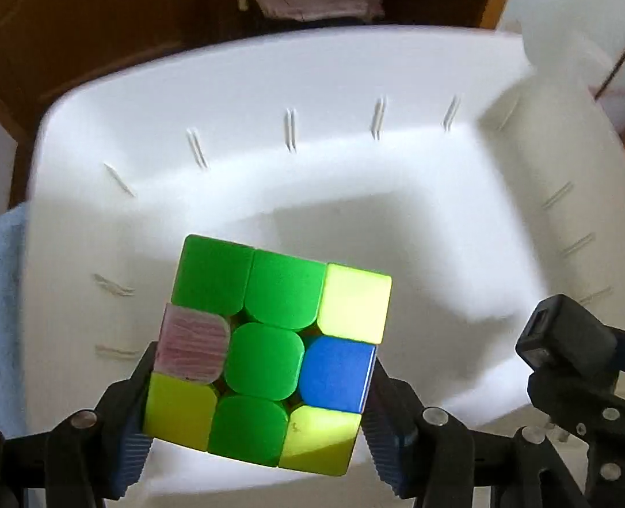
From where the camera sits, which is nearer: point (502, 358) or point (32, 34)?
point (502, 358)

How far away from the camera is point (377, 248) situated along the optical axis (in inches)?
7.76

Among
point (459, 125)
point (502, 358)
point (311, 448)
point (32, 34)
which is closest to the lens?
point (311, 448)

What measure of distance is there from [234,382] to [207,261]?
0.030m

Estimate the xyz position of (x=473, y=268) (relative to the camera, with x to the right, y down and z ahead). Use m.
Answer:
(0.099, 0.008, 0.200)

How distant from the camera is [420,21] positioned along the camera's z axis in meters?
0.569

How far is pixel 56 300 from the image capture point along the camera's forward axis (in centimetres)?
11.7

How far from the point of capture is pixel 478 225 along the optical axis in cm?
21.0

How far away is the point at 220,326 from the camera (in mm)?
80

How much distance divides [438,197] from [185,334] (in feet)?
0.600

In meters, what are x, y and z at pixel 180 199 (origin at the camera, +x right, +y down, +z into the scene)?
(-0.079, -0.033, 0.200)

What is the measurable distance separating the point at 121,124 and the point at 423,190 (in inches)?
7.07

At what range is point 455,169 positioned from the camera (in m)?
0.222

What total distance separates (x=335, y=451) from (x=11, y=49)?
1162mm

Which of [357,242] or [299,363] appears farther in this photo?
[357,242]

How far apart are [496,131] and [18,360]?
36.4 cm

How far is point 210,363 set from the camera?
78 mm

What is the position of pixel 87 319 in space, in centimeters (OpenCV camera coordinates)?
(-10.2, 3.0, 13.6)

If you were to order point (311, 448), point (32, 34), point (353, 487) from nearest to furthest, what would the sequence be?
point (311, 448) < point (353, 487) < point (32, 34)

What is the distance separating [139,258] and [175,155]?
0.211ft

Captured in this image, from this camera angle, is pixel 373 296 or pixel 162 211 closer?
pixel 373 296

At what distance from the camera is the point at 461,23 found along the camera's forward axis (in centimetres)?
47.7

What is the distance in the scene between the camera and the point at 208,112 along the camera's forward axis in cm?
17.2
